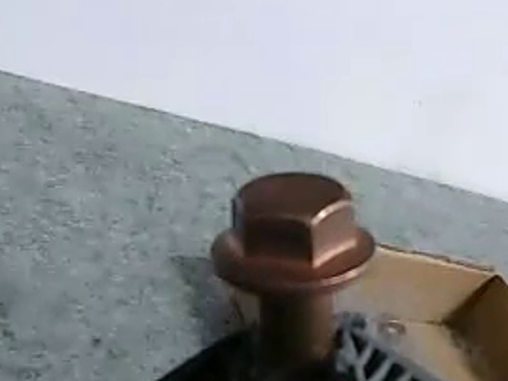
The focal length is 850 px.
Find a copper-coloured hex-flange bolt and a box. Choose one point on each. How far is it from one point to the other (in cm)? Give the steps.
Copper-coloured hex-flange bolt: pixel (292, 247), depth: about 11.7 cm
Box: pixel (474, 330), depth: about 45.6 cm
Offset in the image plane: about 10.0 cm
Depth offset = 45.6 - 11.7 = 33.9 cm
Total distance = sqrt(offset in the image plane^2 + depth offset^2) = sqrt(10.0^2 + 33.9^2) = 35.3 cm
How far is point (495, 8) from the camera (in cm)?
56.8
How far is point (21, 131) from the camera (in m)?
0.415
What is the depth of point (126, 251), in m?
0.377
